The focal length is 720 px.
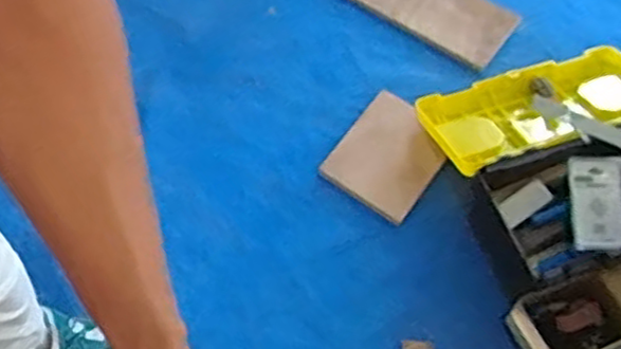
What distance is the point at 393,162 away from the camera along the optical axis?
133.7 cm

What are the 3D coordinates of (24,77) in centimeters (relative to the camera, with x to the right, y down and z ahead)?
(-12.1, -4.1, 29.5)

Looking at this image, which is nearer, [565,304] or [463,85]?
[565,304]

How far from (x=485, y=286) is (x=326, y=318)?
0.267 m

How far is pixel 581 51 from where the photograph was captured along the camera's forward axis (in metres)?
1.523

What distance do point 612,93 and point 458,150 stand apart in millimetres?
846

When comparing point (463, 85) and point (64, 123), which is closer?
point (64, 123)

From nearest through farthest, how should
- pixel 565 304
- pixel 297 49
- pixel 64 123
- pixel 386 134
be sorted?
pixel 64 123 → pixel 565 304 → pixel 386 134 → pixel 297 49

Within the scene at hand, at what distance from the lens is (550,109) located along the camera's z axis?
1.344 m

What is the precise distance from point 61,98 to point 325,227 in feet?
3.366

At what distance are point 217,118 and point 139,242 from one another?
1.099 meters

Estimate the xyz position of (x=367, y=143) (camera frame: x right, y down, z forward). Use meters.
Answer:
(0.104, -0.060, 1.359)

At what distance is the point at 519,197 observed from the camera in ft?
4.085

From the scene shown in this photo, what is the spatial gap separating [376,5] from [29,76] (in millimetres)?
1297

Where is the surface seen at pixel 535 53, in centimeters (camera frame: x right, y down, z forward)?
(47.4, -25.8, 155.9)

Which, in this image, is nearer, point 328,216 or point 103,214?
point 103,214

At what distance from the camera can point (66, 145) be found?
31.1 centimetres

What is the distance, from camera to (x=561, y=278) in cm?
119.7

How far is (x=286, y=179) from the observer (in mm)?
1355

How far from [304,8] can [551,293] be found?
0.754m

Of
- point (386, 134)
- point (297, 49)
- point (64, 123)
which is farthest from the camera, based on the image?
point (297, 49)

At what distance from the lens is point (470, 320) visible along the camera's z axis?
1.238 m

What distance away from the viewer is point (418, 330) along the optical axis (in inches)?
48.36
